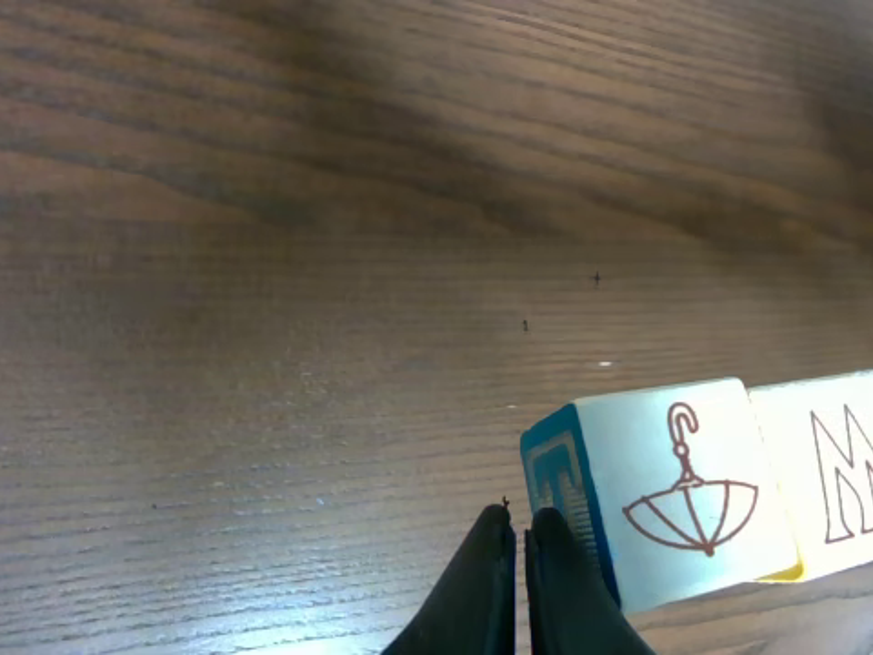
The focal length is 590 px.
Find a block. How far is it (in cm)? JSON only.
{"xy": [648, 466], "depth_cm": 8.8}
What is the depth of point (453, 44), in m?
0.23
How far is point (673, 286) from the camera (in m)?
0.26
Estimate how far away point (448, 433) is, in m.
0.21
